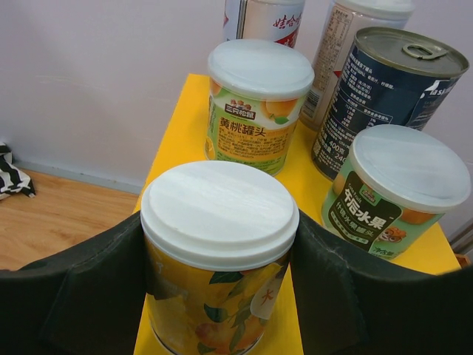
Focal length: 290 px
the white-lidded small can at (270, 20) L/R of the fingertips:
right
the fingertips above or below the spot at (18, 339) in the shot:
above
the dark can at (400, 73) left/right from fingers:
right 11 cm
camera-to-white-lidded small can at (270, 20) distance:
22 cm
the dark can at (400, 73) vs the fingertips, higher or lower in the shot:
higher
